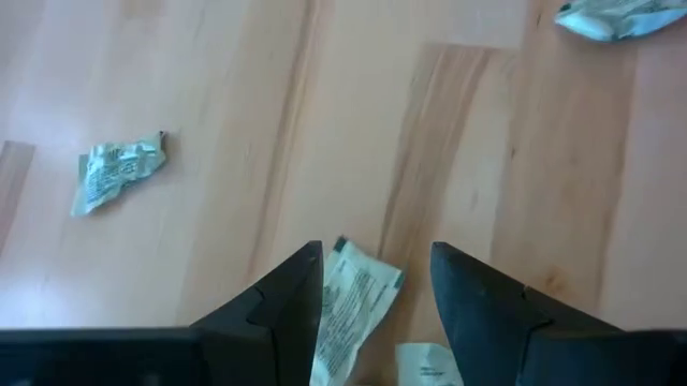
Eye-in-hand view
[request] Depth estimate for the packet at column 354, row 306, please. (Unit: cm) Roughly is fine.
[reply] approx. 14 centimetres
[request] Checking: how far is pixel column 352, row 254 from my camera right now? (Unit: cm) Roughly is fine.
[reply] approx. 15 centimetres
[request] what is distance of pixel column 407, row 205 to the camera
(Unit: cm) Roughly is fine.
[reply] approx. 15 centimetres
[request] At what distance from the camera does pixel column 315, row 38 appear? (Unit: cm) Roughly is fine.
[reply] approx. 17 centimetres
[request] What's nearer the camera in this picture, pixel column 27, row 312 or pixel column 384, row 291?
[reply] pixel column 384, row 291
[request] Find the distance between pixel column 120, row 202 and the camera. (Unit: cm) Roughly is fine.
[reply] approx. 17 centimetres
